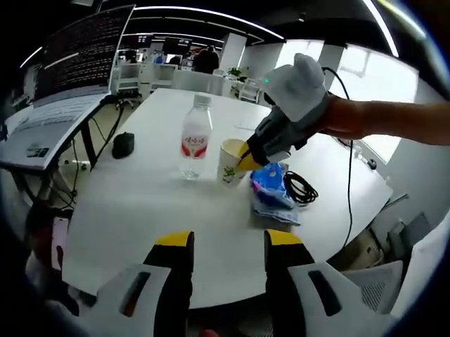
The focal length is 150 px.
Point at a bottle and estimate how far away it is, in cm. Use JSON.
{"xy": [197, 126], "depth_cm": 23.3}
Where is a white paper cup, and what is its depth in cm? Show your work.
Pixel: (228, 177)
Edge pixels: (230, 186), (234, 139)
Apparent size = sqrt((234 - 230)^2 + (186 - 139)^2) = 47 px
True size: about 9.3 cm
Depth = focal length * true size / apparent size = 150 * 9.3 / 47 = 29.7 cm
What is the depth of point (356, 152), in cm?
115.8
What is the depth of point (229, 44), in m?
4.328
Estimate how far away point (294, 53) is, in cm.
297.6
